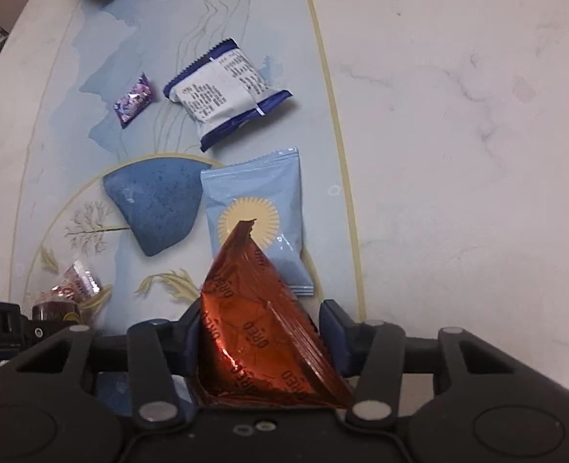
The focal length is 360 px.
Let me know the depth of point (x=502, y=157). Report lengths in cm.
approx. 18.4 cm
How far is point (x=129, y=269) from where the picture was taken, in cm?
approx. 22.6 cm
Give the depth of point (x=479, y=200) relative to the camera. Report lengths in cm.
approx. 18.3 cm
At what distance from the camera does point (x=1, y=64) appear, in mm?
approx. 376 mm
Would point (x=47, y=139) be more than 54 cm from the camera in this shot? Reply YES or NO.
NO
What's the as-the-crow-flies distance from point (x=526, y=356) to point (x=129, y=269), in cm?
approx. 24.9 cm
